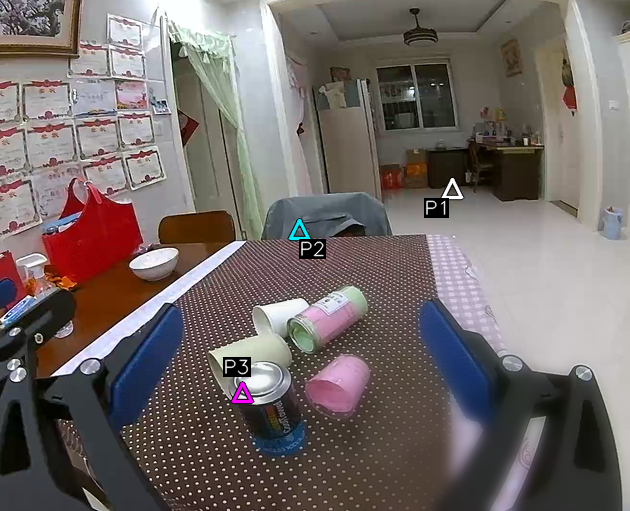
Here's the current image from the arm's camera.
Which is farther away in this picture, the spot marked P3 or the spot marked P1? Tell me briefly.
The spot marked P1 is deeper.
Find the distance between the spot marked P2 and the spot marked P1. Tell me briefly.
Approximately 3998 mm.
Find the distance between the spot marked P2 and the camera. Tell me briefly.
Approximately 1176 mm.
